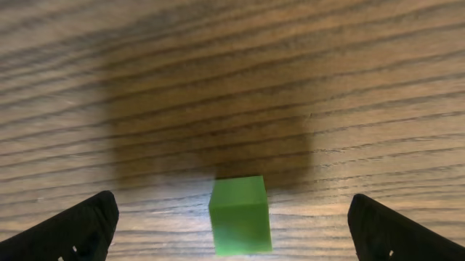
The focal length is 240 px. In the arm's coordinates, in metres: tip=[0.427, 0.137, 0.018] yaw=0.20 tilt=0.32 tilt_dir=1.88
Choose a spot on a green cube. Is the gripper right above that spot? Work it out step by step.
Green cube: pixel (241, 216)
Where the gripper would land: (232, 197)
Gap right in the image ≈ 0.004 m
Gap up in the image ≈ -0.007 m
Image right, in the arm's axes = (cos(yaw), sin(yaw)) = (cos(0.20), sin(0.20)) = (0.980, 0.199)
Image up, in the arm's axes = (-sin(yaw), cos(yaw)) = (-0.199, 0.980)
Move = gap right × image right + gap up × image up = 0.004 × (0.980, 0.199) + (-0.007) × (-0.199, 0.980) = (0.005, -0.006) m
Goal = tip + move = (0.427, 0.137) + (0.005, -0.006) = (0.432, 0.131) m
Length of the move = √(0.005² + (-0.006)²) = 0.008 m
Lined up (within 0.02 m)? 0.008 < 0.02, so yes
